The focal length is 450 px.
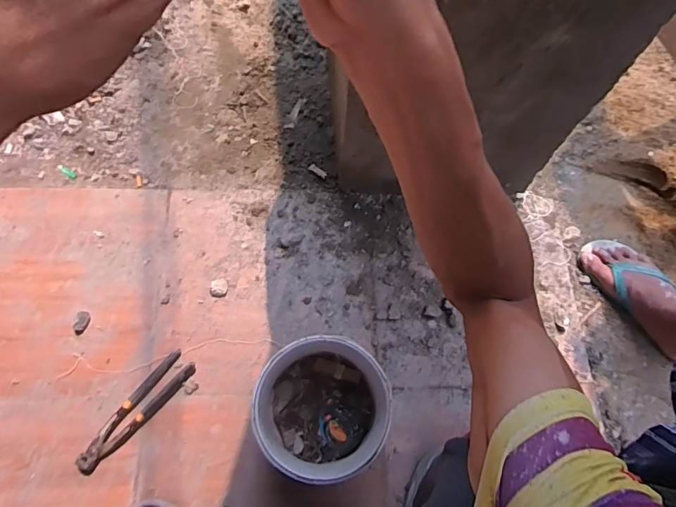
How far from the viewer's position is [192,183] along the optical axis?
0.91 m

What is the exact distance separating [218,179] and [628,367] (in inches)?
34.88

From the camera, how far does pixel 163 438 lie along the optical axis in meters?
0.74

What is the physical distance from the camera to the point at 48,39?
0.470 ft

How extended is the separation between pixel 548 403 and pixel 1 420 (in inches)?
33.37

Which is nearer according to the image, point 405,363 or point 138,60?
point 405,363

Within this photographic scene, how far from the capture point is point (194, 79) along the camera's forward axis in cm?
93.5

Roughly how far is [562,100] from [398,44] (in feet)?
1.91

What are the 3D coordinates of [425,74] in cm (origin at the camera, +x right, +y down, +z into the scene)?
(4.3, -8.9, 22.2)

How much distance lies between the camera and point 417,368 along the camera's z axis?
806 mm

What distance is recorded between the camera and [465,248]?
34.4cm

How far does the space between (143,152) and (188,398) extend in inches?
19.68

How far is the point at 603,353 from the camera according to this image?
87.2 centimetres

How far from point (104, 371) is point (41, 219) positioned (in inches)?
13.00

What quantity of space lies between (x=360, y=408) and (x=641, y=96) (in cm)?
101.9

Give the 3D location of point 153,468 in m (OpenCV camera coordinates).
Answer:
(-0.298, 0.347, 0.722)

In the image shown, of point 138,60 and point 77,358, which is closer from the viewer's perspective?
point 77,358

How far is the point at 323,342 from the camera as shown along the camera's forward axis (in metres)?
0.62

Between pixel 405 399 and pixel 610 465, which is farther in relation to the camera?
pixel 405 399

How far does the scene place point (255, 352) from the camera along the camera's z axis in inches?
31.50

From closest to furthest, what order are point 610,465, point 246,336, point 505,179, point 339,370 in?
point 610,465
point 339,370
point 246,336
point 505,179

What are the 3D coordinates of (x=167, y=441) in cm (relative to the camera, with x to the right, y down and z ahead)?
(-28.1, 30.9, 73.8)

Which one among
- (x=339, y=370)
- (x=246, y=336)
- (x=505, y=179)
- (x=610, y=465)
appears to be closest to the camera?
(x=610, y=465)
